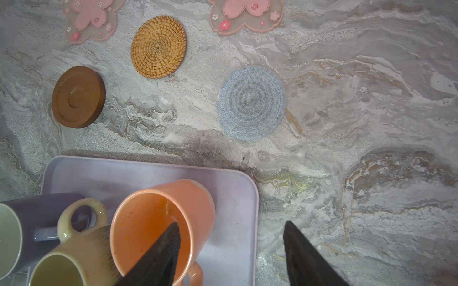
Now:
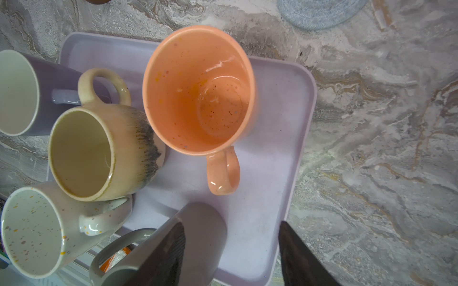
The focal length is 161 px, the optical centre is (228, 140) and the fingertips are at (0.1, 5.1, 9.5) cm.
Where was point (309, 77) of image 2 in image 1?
[250, 181]
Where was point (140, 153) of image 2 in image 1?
[113, 279]
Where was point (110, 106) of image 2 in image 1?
[86, 236]
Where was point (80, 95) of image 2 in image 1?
[59, 234]
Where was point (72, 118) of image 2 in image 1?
[50, 262]
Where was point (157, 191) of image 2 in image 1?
out of view
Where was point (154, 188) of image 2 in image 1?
out of view
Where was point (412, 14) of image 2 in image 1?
[314, 125]
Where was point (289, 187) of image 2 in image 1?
[252, 275]
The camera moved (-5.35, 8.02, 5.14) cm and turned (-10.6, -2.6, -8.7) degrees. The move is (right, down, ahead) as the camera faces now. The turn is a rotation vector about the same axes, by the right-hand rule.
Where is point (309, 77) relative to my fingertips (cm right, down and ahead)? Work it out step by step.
In image 1: (250, 181)
Lens distortion: small, but non-square pixels can throw off triangulation
Depth ~ 17.7 cm
Right of the camera ~ 8.8 cm
Down from the camera ~ -6.4 cm
Offset = (right, down, depth) - fingertips = (8.8, -6.4, 17.7) - (0.1, 5.1, 9.5) = (8.7, -11.5, 8.2) cm
Is that point where the fingertips would close? no
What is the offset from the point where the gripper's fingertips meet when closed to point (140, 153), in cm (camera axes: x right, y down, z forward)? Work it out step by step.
In image 1: (113, 279)
Lens distortion: small, but non-square pixels can throw off triangulation
Depth ~ 16.6 cm
Right of the camera = (x - centre x) * depth / focal length = (140 - 228) * 16.6 / 161 = -9.1 cm
Down from the camera = (y - centre y) * depth / focal length = (153 - 140) * 16.6 / 161 = 1.3 cm
Offset = (right, down, depth) - fingertips = (-9.1, 1.3, 16.6) - (0.1, 5.1, 9.5) = (-9.2, -3.8, 7.1) cm
Is that point where the fingertips would close? no
